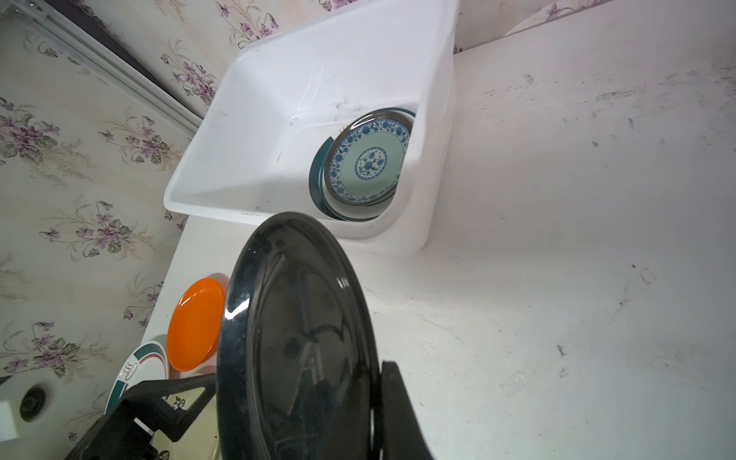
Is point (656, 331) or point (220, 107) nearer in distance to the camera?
point (656, 331)

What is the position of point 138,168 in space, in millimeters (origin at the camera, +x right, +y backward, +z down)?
(-559, -623, -134)

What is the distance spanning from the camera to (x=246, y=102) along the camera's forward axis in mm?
513

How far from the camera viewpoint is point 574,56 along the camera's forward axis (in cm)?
35.1

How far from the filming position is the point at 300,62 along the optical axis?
0.460 metres

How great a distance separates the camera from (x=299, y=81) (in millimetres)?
499

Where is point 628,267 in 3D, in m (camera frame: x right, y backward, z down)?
(0.250, -0.249, 0.036)

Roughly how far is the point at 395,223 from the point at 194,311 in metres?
0.471

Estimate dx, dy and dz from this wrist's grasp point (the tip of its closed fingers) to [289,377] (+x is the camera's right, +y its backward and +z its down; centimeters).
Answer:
(-4.1, -3.5, 1.9)

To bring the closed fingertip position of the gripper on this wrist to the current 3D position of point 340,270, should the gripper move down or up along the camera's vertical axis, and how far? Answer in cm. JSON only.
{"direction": "up", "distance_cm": 3.3}

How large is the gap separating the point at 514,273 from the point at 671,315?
123mm

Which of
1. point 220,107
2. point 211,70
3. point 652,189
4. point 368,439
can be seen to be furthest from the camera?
point 211,70

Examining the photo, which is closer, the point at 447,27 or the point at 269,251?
the point at 269,251

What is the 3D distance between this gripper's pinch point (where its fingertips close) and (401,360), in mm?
238

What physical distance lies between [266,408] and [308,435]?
0.028 m

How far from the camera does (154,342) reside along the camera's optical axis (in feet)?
1.649

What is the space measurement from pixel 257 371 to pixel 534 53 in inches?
19.57

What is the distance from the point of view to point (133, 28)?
555mm

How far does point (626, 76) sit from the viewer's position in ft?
1.025

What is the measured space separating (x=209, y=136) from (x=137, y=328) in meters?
0.472

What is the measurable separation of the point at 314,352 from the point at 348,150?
0.355 m

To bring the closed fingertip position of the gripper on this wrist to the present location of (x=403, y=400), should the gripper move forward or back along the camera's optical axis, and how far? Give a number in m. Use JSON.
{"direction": "back", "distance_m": 0.024}

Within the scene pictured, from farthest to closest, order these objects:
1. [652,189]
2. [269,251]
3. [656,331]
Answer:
[652,189]
[656,331]
[269,251]

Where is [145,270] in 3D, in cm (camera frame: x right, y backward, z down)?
(-54.2, -62.2, 9.5)

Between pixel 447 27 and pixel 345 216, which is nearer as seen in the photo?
pixel 447 27

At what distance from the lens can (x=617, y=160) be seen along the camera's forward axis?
28.5 centimetres

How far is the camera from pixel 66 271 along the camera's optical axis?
511 mm
